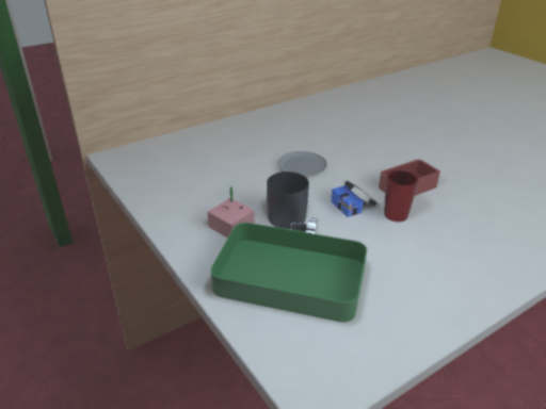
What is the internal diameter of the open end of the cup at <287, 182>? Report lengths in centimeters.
9.1

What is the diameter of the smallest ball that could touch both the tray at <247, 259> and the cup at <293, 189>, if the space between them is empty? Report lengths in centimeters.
5.7

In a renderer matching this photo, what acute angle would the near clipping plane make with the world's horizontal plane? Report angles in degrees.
56

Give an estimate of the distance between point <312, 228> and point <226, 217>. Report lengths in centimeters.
18.5

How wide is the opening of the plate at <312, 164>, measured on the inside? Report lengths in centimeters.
12.7

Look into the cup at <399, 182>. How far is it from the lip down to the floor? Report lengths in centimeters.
9.8

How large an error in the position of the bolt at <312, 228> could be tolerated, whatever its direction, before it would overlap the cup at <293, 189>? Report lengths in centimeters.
0.9

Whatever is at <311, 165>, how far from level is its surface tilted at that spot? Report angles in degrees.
0

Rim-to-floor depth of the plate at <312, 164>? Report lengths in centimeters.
0.8

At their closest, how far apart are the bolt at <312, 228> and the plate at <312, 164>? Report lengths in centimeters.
21.7

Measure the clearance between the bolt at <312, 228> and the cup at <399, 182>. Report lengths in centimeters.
16.5

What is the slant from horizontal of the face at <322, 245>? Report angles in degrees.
90

